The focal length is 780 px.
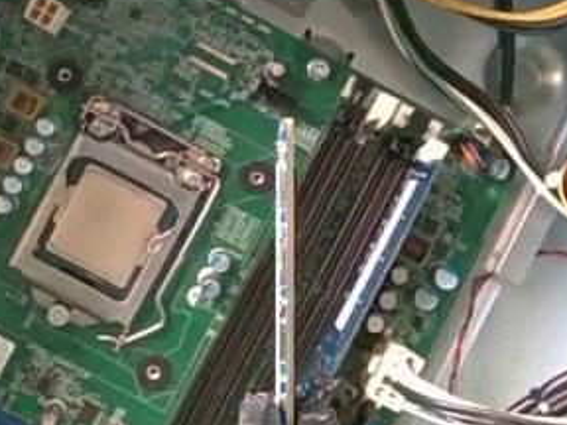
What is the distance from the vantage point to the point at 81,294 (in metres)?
0.263

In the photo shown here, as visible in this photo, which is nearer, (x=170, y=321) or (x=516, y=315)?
(x=170, y=321)

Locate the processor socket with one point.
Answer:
[109, 227]

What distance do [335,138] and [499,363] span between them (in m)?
0.107

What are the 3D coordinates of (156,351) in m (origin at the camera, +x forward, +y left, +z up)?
(0.272, 0.044, -0.047)

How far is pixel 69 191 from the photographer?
10.25 inches

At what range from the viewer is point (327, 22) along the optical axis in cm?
28.1

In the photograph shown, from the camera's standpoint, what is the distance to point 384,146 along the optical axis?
0.268 meters

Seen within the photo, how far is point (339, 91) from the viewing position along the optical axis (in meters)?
0.272

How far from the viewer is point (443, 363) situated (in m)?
0.293

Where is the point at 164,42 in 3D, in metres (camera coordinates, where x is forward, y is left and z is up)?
(0.266, 0.041, 0.059)

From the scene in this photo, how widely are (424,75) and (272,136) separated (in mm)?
57

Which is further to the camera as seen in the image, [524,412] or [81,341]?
[81,341]

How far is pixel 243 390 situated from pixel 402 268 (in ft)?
0.224

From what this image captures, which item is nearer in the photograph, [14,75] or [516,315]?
[14,75]

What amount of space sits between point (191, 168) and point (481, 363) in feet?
0.427

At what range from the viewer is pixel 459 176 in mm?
280

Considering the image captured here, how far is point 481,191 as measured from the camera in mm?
281
